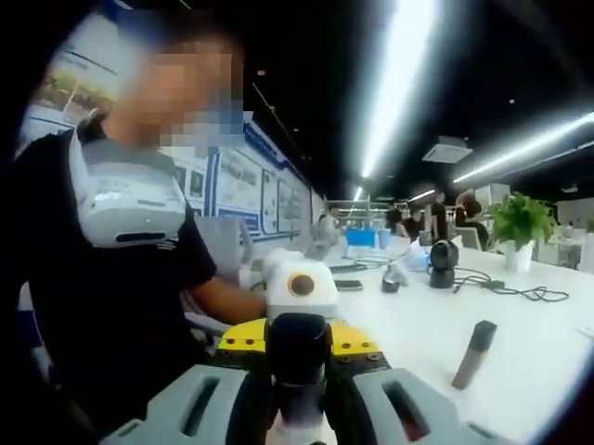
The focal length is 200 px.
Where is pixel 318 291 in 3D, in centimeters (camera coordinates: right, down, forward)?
(1.3, 6.6, 19.6)

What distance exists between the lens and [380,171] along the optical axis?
472.0 centimetres

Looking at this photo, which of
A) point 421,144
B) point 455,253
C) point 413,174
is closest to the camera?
point 455,253

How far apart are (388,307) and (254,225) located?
2374mm

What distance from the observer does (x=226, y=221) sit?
3.845 feet

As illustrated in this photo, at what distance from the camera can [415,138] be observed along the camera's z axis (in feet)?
9.673

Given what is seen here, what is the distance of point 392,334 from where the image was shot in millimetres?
268

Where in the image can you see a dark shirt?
(102,287)

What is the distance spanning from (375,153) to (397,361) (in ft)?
13.856

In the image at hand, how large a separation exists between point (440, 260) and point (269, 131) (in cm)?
305.0

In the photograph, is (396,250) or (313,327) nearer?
(313,327)

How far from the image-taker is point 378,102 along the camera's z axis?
7.201 feet

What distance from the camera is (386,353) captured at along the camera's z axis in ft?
0.714

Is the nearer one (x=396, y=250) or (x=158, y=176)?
(x=158, y=176)

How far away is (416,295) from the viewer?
43.2 centimetres

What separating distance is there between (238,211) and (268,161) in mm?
1169

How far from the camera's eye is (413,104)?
2067 mm

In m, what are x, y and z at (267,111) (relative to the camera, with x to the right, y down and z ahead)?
(-0.540, -1.647, 2.400)

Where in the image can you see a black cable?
[506, 290]

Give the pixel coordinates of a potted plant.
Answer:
(520, 226)
